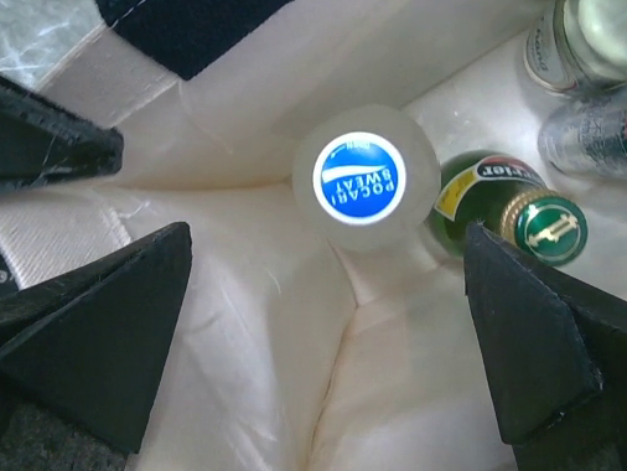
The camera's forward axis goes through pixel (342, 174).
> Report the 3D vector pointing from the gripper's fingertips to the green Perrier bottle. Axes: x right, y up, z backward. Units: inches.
(2.8, 0.5, -2.7)
